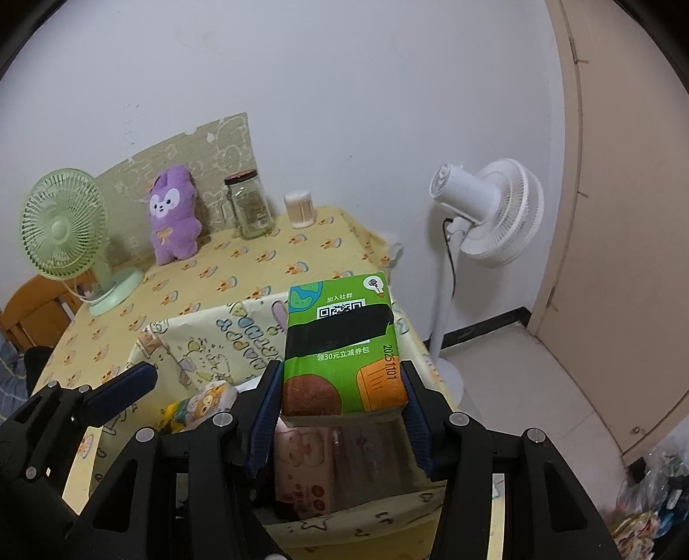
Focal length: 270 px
1. i need the depth for pixel [315, 73]
49.5 centimeters
2. What's the z-distance of pixel [497, 150] from the camera?
68.0 centimeters
3. I need the actual distance from pixel [185, 394] to pixel [198, 421], not the on-screen one.
8.1 centimeters
4. Pixel [198, 421] vs pixel [407, 221], which is nearer the lens?
pixel [198, 421]
5. If I drew a straight line from pixel [407, 221] to pixel [144, 355], how long would it be?
71.6 centimeters
6. Range to pixel [185, 394]?
18.9 centimeters
7. Guess how far pixel [381, 489] is from the lens.
12.3 centimeters
8. Report the point-to-point distance between pixel [497, 150] and pixel [315, 73].
57.6 centimeters
